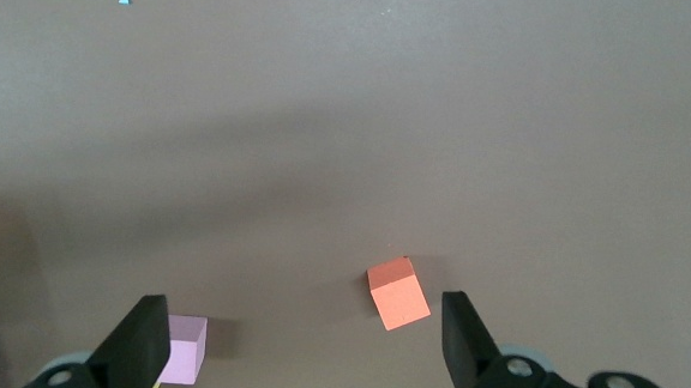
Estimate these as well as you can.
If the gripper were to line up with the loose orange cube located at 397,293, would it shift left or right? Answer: right
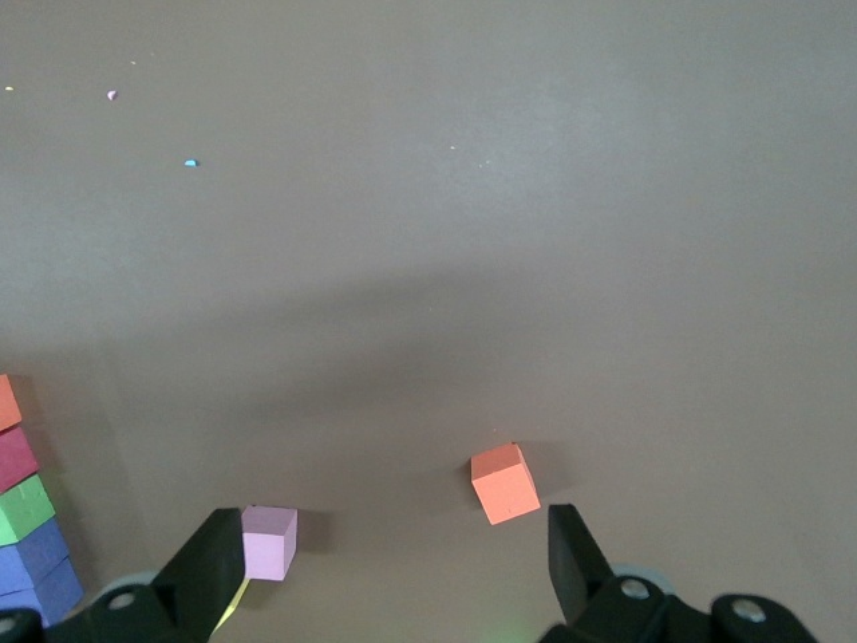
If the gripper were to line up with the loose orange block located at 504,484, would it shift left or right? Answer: right
